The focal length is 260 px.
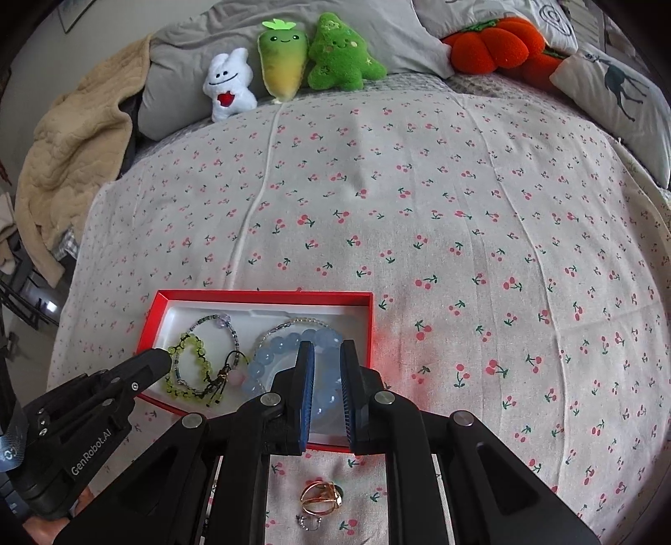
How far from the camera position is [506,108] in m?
0.274

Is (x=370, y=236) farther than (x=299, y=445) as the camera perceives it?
Yes

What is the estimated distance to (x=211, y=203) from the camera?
32.7 cm

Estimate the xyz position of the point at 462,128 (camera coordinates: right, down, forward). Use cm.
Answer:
(18.5, -21.3, 27.3)

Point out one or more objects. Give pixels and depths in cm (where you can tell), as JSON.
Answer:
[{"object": "gold ring", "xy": [321, 494]}, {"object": "small silver ring", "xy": [309, 523]}, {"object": "cherry-print bed cover", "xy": [420, 201], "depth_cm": 24.8}, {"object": "blue bead bracelet", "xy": [277, 361]}, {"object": "red box", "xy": [269, 297], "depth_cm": 17.1}]

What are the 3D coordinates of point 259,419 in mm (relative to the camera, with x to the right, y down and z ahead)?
(-21, 41, 68)

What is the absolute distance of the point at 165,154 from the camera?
1.271ft

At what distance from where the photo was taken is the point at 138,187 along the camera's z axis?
0.401m

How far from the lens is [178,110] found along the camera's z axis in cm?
51.9

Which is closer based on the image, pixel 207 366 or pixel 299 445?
pixel 299 445

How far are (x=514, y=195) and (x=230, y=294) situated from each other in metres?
0.311

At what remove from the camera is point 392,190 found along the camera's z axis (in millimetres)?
264

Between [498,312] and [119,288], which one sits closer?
[498,312]

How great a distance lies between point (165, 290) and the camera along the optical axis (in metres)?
0.189

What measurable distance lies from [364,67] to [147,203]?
0.511m

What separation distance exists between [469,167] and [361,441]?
315 mm

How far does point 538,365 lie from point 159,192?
1.865 ft

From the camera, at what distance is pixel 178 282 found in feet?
0.863
